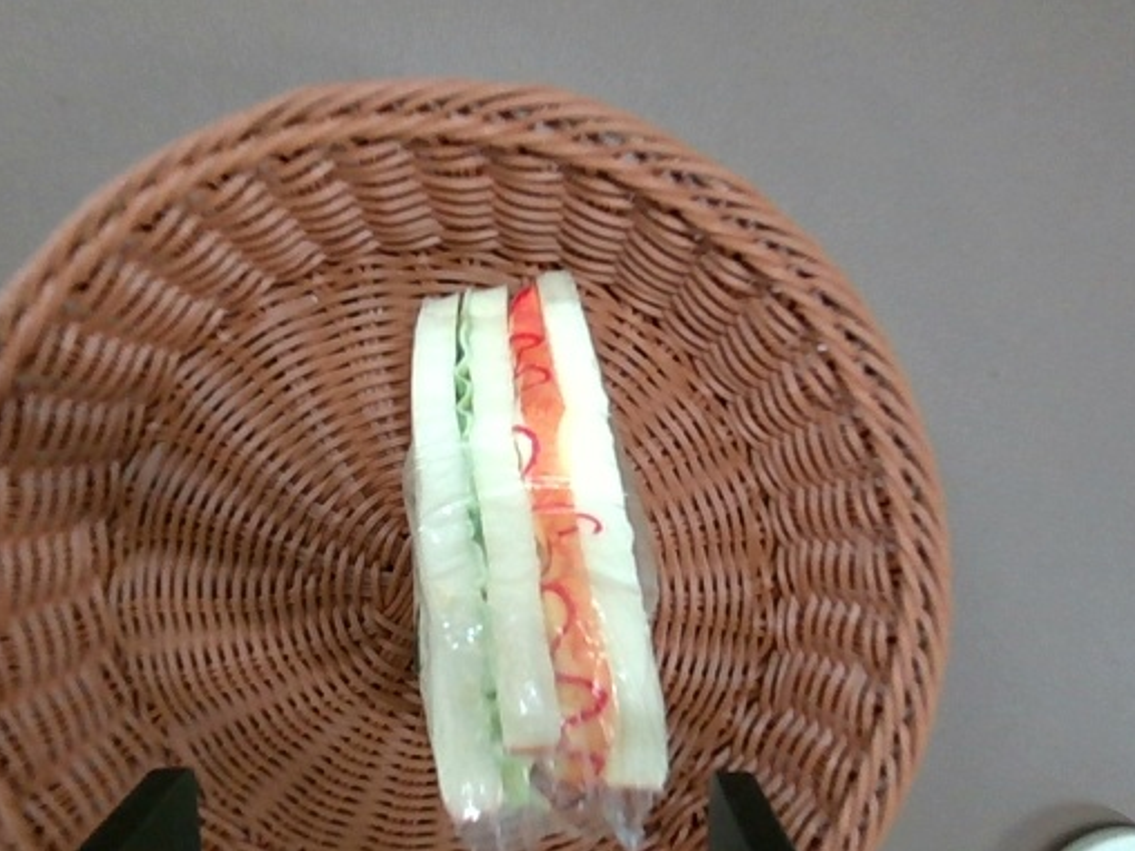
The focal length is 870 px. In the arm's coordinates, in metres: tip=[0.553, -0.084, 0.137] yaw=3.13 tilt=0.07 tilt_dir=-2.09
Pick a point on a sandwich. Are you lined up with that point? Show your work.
Sandwich: at (530, 561)
Where the gripper would land: (461, 772)
Gap right in the picture: about 0.015 m
Gap up in the picture: about 0.037 m
Picture right, in the arm's axes = (cos(yaw), sin(yaw)) = (cos(3.13), sin(3.13)) = (-1.000, 0.012)
Picture up, in the arm's axes = (-sin(yaw), cos(yaw)) = (-0.012, -1.000)
Move = gap right * picture right + gap up * picture up = 0.015 * (-1.000, 0.012) + 0.037 * (-0.012, -1.000) = (-0.015, -0.037) m
Target = tip + move = (0.553, -0.084) + (-0.015, -0.037) = (0.538, -0.121) m
Length of the move = sqrt((-0.015)^2 + (-0.037)^2) = 0.040 m
Lined up (within 0.02 m)? 0.040 >= 0.02, so no
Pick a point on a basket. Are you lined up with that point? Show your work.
Basket: at (139, 474)
Where the gripper would land: (461, 772)
Gap right in the picture: about -0.108 m
Gap up in the picture: about 0.052 m
Picture right, in the arm's axes = (cos(yaw), sin(yaw)) = (cos(3.13), sin(3.13)) = (-1.000, 0.012)
Picture up, in the arm's axes = (-sin(yaw), cos(yaw)) = (-0.012, -1.000)
Move = gap right * picture right + gap up * picture up = -0.108 * (-1.000, 0.012) + 0.052 * (-0.012, -1.000) = (0.107, -0.053) m
Target = tip + move = (0.553, -0.084) + (0.107, -0.053) = (0.660, -0.137) m
Length of the move = sqrt(0.107^2 + (-0.053)^2) = 0.119 m
Lined up (within 0.02 m)? 0.119 >= 0.02, so no
